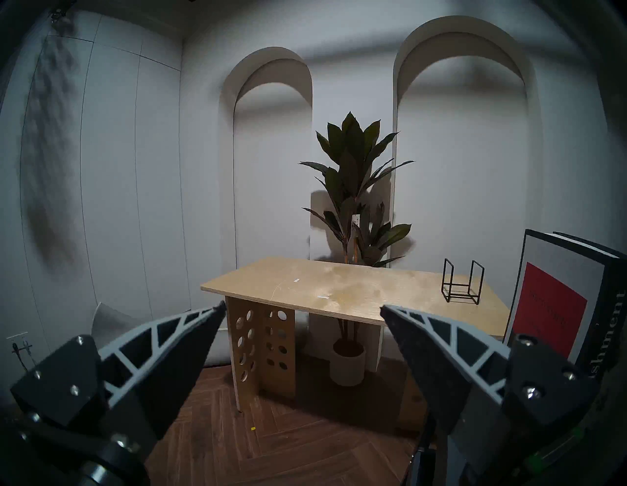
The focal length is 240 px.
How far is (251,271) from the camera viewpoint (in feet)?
4.103

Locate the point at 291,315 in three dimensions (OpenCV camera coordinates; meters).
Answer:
(-0.107, 0.373, 1.223)

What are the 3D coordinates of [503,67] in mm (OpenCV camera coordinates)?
(1166, -1077, 1124)

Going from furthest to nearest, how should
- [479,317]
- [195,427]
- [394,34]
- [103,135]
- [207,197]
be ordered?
[207,197], [103,135], [394,34], [195,427], [479,317]

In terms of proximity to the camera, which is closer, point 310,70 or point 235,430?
point 235,430

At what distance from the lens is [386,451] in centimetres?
98.8

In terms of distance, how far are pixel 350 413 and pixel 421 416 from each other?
382 mm

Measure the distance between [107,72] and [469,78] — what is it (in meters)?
2.322

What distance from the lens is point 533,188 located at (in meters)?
1.153

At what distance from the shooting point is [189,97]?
1.766 meters

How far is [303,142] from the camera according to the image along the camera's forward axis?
1.696 metres

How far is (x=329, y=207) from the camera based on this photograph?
1.518m

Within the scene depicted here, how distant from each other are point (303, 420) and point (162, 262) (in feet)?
5.113

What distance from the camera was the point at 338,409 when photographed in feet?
4.146

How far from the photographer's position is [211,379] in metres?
1.454

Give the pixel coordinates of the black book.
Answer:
(556, 306)

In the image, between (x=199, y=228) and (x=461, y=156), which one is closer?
(x=461, y=156)

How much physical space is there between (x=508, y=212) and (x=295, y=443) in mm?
1729
